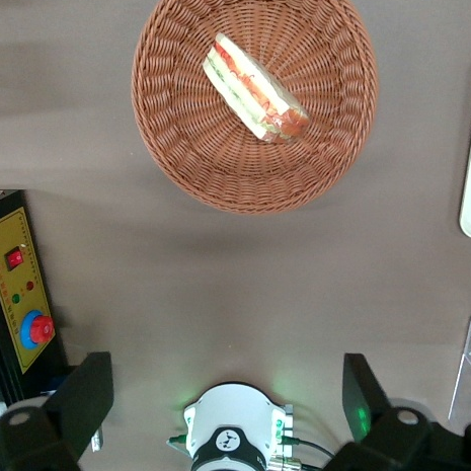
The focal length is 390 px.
### What's the sandwich located at (253, 88)'s width? Reply in plain English.
The sandwich located at (253, 88) is approximately 5.4 cm in width.

### Which is farther out, the basket located at (176, 147) or the sandwich located at (253, 88)? Reply in plain English.
Comparing how far the basket located at (176, 147) and the sandwich located at (253, 88) are from the camera, the farther is the basket.

### Tell me how far it is between the sandwich located at (253, 88) and the basket located at (176, 147). Reply in plain English.
As the crow flies, the sandwich located at (253, 88) to the basket located at (176, 147) is 15.0 cm.

